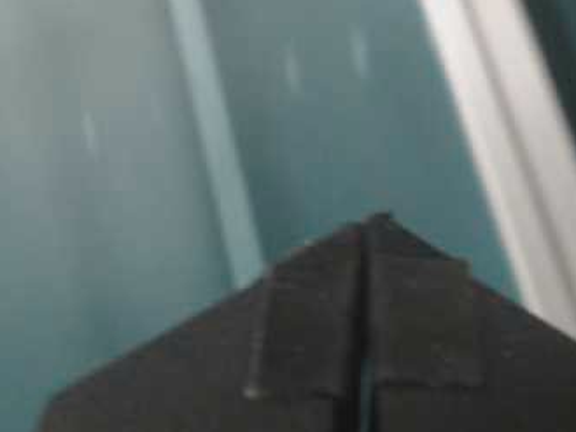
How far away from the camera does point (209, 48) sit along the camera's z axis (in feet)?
1.522

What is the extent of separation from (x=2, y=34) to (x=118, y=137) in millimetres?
78

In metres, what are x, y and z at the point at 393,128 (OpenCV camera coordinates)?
(0.040, -0.034, 0.435)

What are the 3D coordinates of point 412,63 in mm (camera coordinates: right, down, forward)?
(49, -59, 444)

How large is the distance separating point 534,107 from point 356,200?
0.081 m

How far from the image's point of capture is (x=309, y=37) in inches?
18.02

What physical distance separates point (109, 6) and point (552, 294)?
240 millimetres

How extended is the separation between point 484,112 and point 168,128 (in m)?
0.136

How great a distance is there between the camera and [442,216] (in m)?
0.417

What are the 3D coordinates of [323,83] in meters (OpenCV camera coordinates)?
(0.014, -0.052, 0.449)

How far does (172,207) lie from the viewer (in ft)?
1.454

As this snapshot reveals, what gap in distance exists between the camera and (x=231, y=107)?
0.453m

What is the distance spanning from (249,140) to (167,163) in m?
0.034

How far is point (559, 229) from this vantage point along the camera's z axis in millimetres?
349

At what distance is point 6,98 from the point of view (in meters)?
0.479

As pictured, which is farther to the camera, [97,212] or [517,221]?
[97,212]

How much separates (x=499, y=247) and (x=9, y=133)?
207 millimetres

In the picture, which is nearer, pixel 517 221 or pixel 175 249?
pixel 517 221

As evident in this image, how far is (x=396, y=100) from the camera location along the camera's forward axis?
440mm

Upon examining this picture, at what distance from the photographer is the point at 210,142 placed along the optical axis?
448mm
